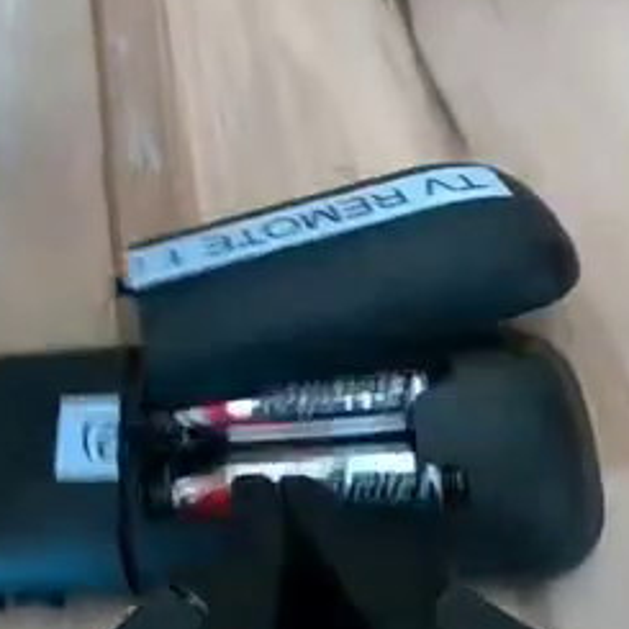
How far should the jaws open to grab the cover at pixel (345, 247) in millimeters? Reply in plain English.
The cover at pixel (345, 247) is approximately 29mm in width.
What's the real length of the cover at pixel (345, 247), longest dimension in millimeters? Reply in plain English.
In real life, the cover at pixel (345, 247) is about 67mm long.
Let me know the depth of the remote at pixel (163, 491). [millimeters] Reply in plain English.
In camera coordinates, the remote at pixel (163, 491) has a depth of 125mm.
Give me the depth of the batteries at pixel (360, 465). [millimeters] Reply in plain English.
Relative to the camera, the batteries at pixel (360, 465) sits at a depth of 122mm.
